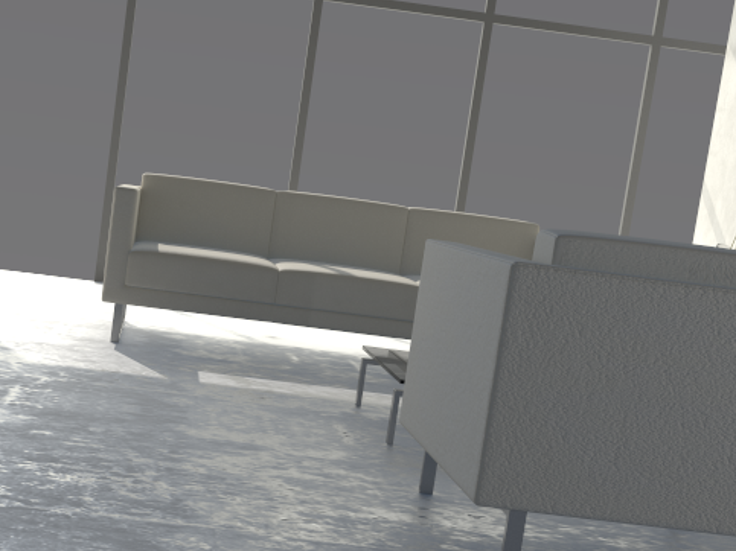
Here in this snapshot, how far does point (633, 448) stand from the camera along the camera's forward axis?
2.45 metres

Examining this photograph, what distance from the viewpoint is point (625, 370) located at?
2.43 m

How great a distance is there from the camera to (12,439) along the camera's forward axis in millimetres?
3105

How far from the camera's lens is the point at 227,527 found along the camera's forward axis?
8.54 feet

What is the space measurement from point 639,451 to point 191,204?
3488mm

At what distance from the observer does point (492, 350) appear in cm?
243

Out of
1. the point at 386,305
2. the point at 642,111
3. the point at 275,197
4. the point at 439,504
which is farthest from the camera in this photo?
the point at 642,111

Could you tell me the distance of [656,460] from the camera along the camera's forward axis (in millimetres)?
2454

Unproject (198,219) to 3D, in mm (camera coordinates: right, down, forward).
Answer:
(-711, -235, 5670)

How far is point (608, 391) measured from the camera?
2430 mm

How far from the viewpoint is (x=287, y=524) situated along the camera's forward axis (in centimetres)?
270

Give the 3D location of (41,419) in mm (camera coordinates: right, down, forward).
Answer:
(-835, 369, 3393)

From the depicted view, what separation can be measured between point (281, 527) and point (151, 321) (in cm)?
340

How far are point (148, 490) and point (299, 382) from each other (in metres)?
1.94

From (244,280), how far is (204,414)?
1356 mm

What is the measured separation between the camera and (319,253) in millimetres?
5757

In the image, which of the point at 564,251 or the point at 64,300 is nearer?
the point at 564,251

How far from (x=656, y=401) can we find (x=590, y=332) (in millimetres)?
172

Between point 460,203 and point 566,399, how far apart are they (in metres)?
5.44

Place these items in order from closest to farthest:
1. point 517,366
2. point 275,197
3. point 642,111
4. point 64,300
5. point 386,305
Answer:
point 517,366 → point 386,305 → point 275,197 → point 64,300 → point 642,111

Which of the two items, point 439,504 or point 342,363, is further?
point 342,363

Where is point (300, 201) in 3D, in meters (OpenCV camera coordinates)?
(-0.28, -0.31, 5.73)

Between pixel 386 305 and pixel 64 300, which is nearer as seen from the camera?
pixel 386 305
